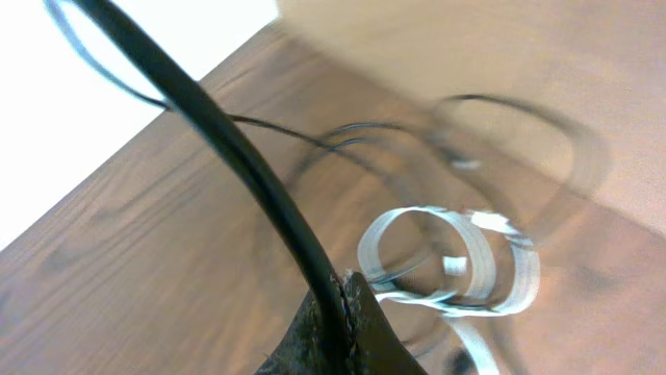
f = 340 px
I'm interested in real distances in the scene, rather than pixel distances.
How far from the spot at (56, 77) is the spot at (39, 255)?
229mm
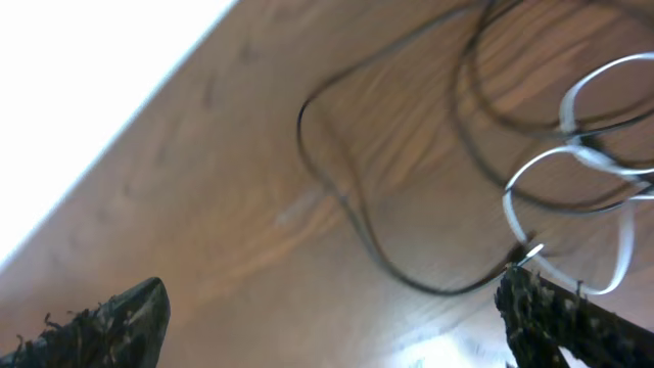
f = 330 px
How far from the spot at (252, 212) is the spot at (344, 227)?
142mm
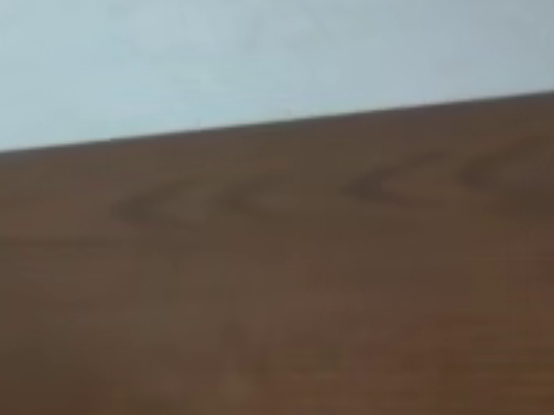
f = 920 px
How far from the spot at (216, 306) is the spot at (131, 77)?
236mm
